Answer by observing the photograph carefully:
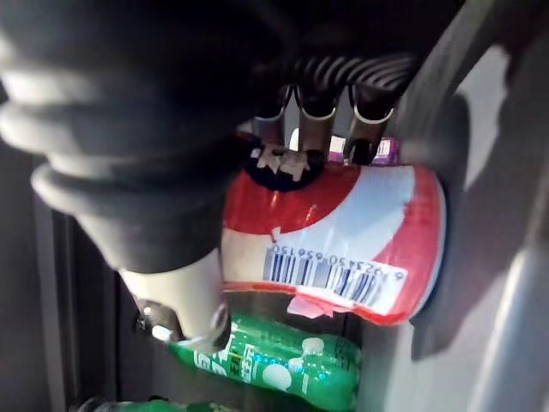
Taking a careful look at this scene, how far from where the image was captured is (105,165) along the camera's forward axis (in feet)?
0.160

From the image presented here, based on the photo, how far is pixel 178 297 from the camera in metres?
0.076

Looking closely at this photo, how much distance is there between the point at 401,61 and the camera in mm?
73

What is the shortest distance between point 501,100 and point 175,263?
0.091 meters

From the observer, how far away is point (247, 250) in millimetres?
90

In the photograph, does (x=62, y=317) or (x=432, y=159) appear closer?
(x=432, y=159)

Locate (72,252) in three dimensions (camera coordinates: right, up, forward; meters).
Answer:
(-0.233, -0.044, 0.310)

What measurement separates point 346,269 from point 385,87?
0.202 ft

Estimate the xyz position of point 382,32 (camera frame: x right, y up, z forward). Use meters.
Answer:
(0.028, 0.045, 0.063)

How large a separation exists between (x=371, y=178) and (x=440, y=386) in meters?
0.065

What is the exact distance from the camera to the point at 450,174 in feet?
0.283

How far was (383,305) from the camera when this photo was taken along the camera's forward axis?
0.282 feet

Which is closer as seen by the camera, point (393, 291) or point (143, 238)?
point (143, 238)

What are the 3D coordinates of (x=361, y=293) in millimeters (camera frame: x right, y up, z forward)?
(31, -26, 86)

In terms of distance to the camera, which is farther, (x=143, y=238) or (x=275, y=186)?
(x=275, y=186)

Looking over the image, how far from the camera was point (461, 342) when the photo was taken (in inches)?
2.61

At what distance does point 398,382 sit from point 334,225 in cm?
8.0

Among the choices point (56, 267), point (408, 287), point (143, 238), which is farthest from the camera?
point (56, 267)

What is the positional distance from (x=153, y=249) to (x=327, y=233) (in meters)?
0.053

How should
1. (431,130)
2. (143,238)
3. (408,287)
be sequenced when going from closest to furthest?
(143,238)
(408,287)
(431,130)

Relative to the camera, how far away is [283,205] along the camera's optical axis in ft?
0.291

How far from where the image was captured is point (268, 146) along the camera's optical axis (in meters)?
0.095

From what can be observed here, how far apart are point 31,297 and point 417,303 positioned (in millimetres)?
383
